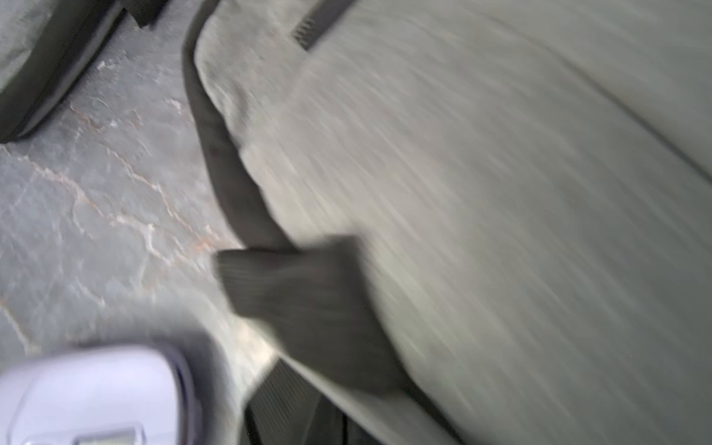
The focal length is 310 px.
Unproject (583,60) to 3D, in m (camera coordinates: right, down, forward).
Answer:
(0.074, -0.049, 0.106)

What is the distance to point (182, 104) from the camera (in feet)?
0.508

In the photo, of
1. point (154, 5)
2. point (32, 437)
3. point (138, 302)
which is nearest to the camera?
point (32, 437)

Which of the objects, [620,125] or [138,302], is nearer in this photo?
[620,125]

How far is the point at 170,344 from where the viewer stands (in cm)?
13.1

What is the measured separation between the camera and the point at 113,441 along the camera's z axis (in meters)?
0.098

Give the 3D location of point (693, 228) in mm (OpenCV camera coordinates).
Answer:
(94, 1, 93)

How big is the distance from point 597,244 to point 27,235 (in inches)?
10.42

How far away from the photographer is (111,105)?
0.548 feet

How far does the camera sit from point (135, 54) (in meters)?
0.170

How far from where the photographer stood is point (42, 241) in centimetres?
16.0

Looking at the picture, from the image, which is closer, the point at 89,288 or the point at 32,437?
the point at 32,437

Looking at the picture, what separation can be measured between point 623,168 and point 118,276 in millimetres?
205

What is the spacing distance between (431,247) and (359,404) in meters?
0.047

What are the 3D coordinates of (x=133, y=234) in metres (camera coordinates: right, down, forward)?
(-0.110, 0.005, 0.147)

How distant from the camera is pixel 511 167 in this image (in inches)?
4.01

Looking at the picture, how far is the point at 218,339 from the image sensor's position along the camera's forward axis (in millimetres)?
126

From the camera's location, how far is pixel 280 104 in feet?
0.413

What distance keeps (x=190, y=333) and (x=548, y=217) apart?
0.462 feet

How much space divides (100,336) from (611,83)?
0.737 ft

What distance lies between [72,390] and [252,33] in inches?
5.73

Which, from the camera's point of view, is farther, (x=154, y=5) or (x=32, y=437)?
(x=154, y=5)

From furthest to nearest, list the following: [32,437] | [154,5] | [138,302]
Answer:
1. [154,5]
2. [138,302]
3. [32,437]
